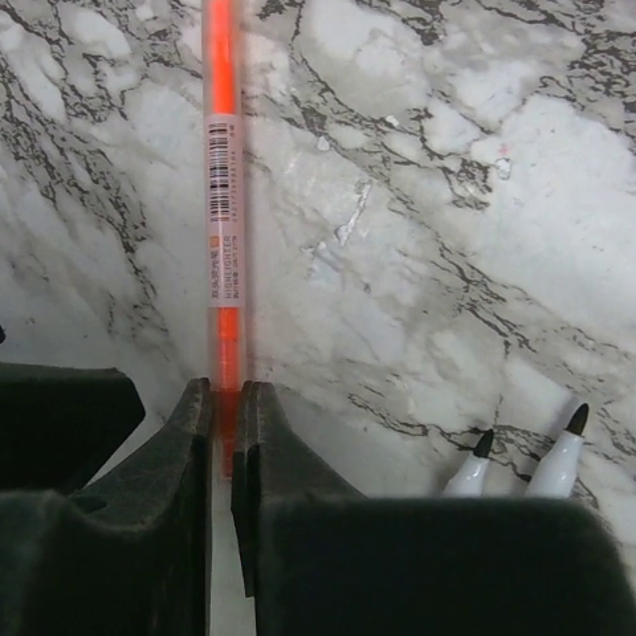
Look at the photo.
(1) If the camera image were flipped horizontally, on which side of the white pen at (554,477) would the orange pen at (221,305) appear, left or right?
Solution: right
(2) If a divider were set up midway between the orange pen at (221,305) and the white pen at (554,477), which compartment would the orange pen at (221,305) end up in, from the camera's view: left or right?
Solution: left
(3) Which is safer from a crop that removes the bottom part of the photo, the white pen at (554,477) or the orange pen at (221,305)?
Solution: the orange pen
